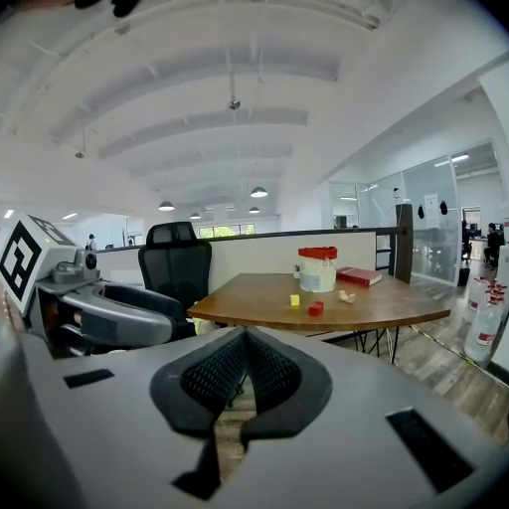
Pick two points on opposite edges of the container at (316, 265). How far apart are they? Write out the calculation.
Physical size ~ 16.0 cm
Opposite edges: (300, 269), (335, 269)
Size in pixels = 335 - 300 = 35 px
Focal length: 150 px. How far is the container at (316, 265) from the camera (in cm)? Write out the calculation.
Distance = focal length * physical size / size in pixels = 150 * 16.0 / 35 = 68.6 cm
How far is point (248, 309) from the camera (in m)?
0.547
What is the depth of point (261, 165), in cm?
436.8
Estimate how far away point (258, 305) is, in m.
0.570
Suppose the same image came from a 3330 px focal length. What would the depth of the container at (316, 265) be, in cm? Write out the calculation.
Distance = focal length * physical size / size in pixels = 3330 * 16.0 / 35 = 1522.3 cm
